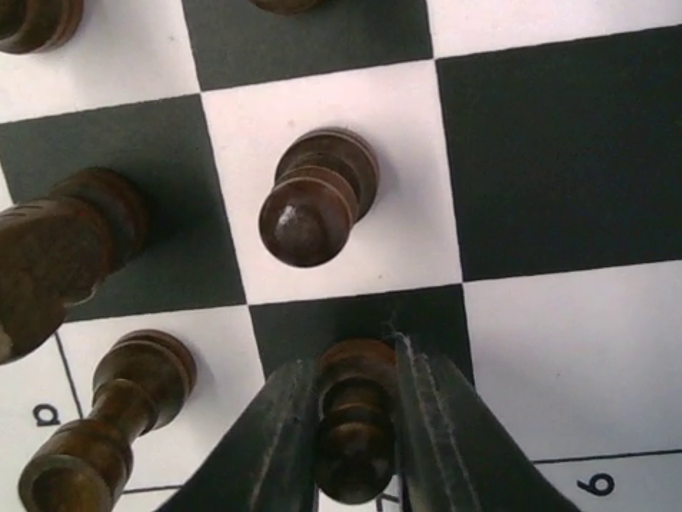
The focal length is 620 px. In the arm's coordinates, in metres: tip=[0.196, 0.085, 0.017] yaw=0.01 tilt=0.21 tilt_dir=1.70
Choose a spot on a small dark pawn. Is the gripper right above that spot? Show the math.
Small dark pawn: pixel (356, 435)
Going straight down, the gripper lands at: (369, 393)
Offset right in the image ≈ -0.001 m
Offset up in the image ≈ 0.001 m
Image right, in the arm's axes = (cos(yaw), sin(yaw)) = (cos(0.01), sin(0.01)) = (1.000, 0.010)
Image up, in the arm's axes = (-sin(yaw), cos(yaw)) = (-0.010, 1.000)
Move = offset right × image right + offset up × image up = -0.001 × (1.000, 0.010) + 0.001 × (-0.010, 1.000) = (-0.001, 0.001) m
New position = tip + move = (0.196, 0.085) + (-0.001, 0.001) = (0.195, 0.086) m
Distance to move = √((-0.001)² + 0.001²) = 0.001 m
Lined up (within 0.02 m)? 0.001 < 0.02, so yes
